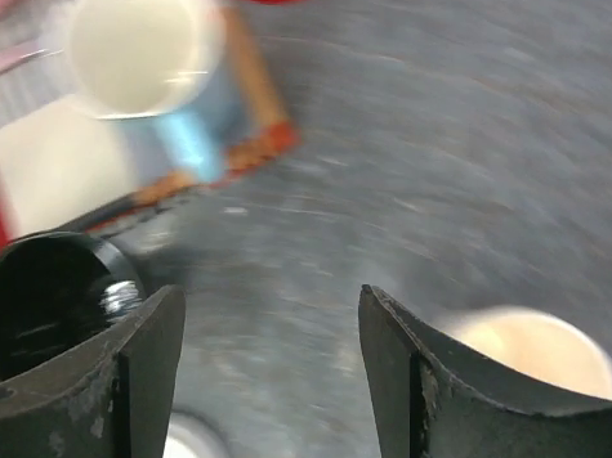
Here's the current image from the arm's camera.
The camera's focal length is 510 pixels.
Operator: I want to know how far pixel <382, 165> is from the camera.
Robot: approximately 356 millimetres
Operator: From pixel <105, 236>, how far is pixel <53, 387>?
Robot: approximately 295 millimetres
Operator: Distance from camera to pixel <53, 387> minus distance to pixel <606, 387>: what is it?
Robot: approximately -161 millimetres
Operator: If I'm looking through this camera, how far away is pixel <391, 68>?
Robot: approximately 361 millimetres
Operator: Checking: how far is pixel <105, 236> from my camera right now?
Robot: approximately 352 millimetres
